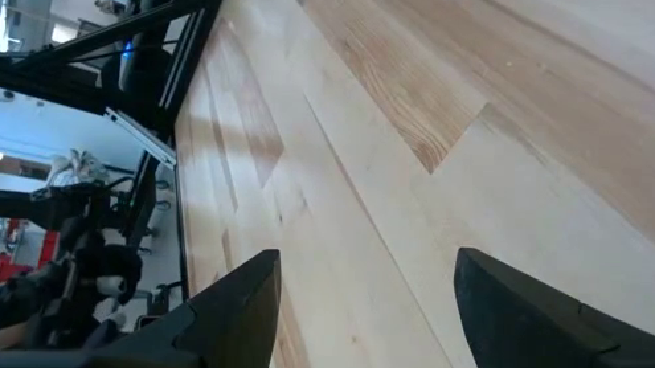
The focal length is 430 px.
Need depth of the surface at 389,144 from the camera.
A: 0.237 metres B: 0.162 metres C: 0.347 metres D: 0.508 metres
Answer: A
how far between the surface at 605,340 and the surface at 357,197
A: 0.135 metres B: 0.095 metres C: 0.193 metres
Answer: C
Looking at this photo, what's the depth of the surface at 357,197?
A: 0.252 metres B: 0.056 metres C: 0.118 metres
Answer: A
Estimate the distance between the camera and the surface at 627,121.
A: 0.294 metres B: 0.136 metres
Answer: B
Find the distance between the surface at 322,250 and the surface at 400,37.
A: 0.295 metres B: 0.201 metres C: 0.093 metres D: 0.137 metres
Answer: D
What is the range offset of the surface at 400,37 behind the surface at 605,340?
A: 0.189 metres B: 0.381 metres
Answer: A
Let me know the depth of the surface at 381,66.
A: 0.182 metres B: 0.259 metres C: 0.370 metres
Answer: B
